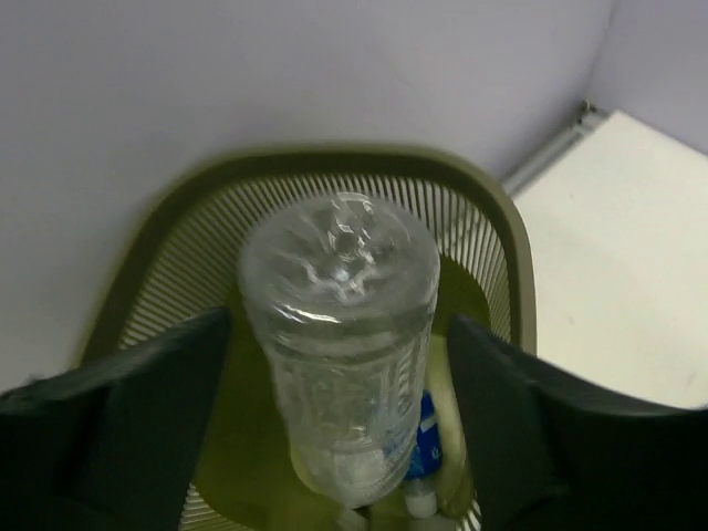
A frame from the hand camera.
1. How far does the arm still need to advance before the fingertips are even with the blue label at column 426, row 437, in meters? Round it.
0.06 m
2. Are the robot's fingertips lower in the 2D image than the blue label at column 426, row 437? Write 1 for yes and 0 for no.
0
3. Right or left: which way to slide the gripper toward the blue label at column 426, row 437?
right
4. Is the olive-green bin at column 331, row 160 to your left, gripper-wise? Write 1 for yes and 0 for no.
1
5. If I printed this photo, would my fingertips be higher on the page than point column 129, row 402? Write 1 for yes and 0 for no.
1
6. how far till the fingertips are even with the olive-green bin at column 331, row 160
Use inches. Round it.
6 in
